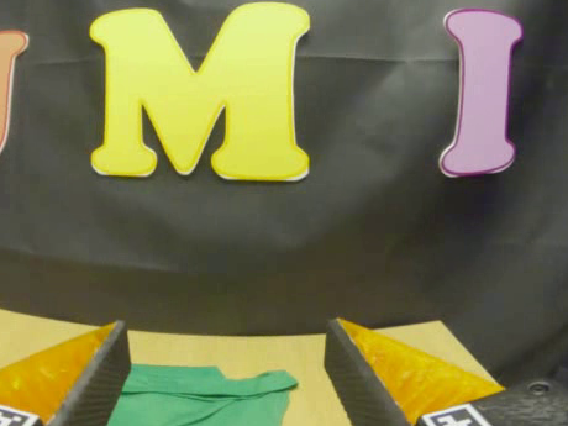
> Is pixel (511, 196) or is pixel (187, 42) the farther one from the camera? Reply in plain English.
Farther: pixel (511, 196)
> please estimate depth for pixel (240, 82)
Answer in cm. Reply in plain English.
Approximately 46.4 centimeters.
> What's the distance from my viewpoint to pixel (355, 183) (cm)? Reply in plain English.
Roughly 52.9 centimeters from the viewpoint.
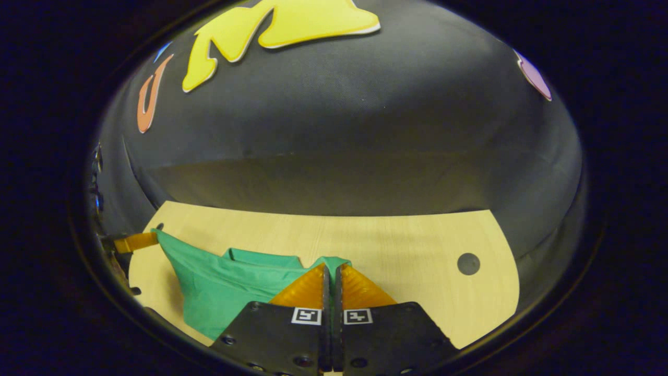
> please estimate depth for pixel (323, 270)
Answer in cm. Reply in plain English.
Approximately 12.7 centimeters.
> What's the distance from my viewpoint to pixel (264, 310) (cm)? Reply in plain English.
Roughly 6.2 centimeters from the viewpoint.
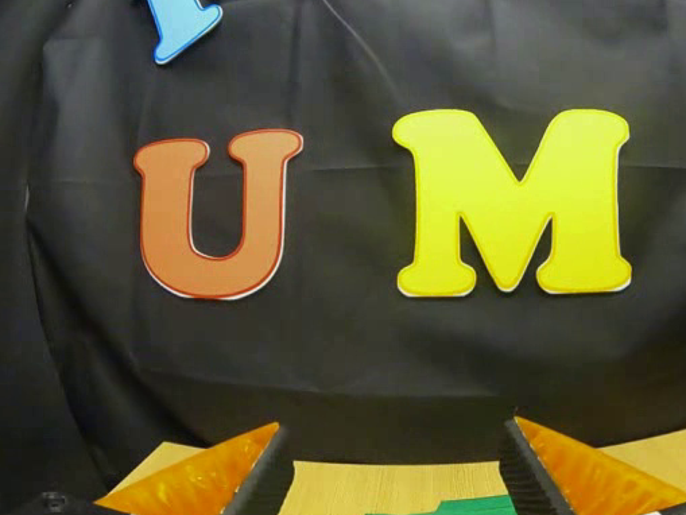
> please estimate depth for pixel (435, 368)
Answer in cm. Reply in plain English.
Approximately 49.9 centimeters.
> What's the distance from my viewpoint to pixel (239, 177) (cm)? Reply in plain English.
Roughly 52.7 centimeters from the viewpoint.
